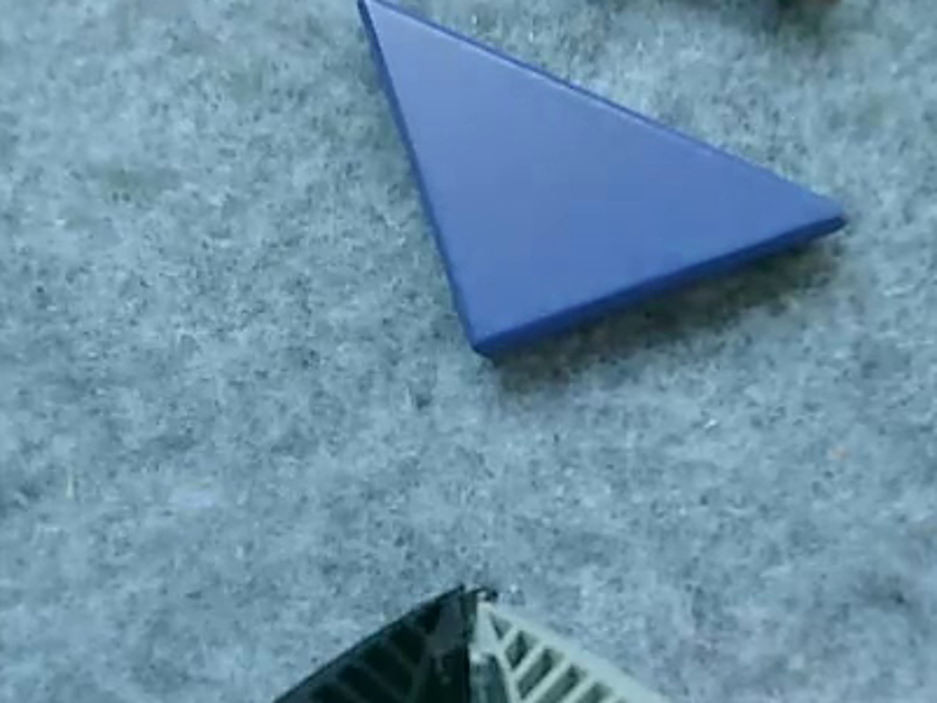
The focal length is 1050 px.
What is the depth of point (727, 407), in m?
0.130
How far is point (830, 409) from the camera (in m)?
0.129
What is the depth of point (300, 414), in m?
0.137
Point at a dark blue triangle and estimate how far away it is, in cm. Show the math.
Position in the image: (571, 206)
Endpoints: (494, 353), (606, 101)
Size in the image = √((606 − 494)² + (353 − 101)²) = 276 px
Physical size ≈ 3.2 cm
Distance = focal length × physical size ÷ size in the image = 1050 × 3.2 ÷ 276 = 12.2 cm
